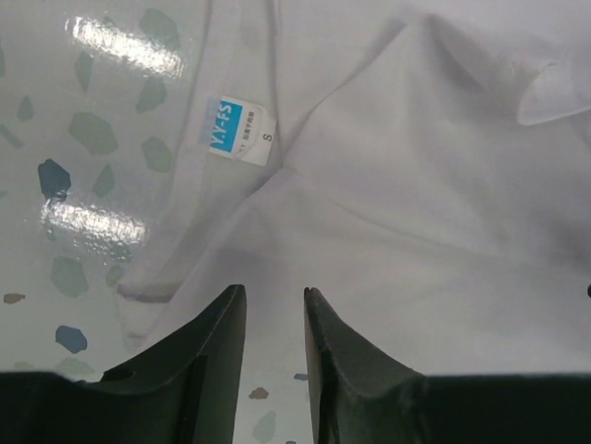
If I'm looking through this camera, how far away is point [268, 35]? In mm, please. Digits only.

168

Estimate the true distance between point [461, 261] and point [462, 83]. In mm, please. Digits only.

92

Which of point [330, 344] and point [462, 83] is at the greater distance from the camera?

point [462, 83]

Between point [119, 156] and point [461, 261], which is at greater depth?

point [461, 261]

What's the camera's distance to point [499, 46]? In mm, please. Digits only.

181

